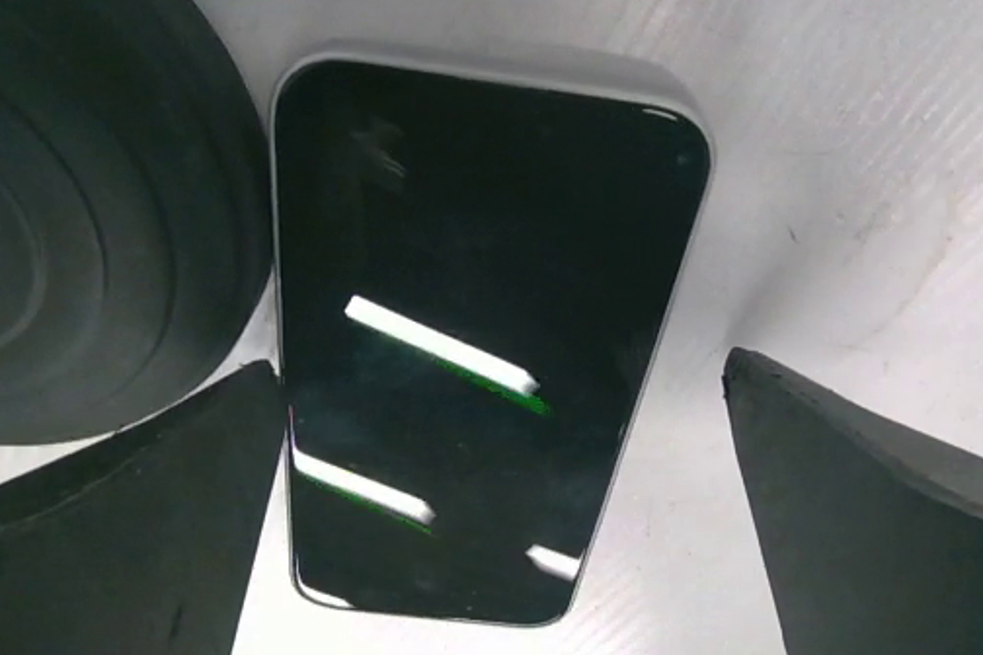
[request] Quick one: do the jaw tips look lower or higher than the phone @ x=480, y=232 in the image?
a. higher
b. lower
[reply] b
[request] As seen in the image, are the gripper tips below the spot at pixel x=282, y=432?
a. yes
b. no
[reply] b
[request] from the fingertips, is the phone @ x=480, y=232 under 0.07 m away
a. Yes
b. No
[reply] a
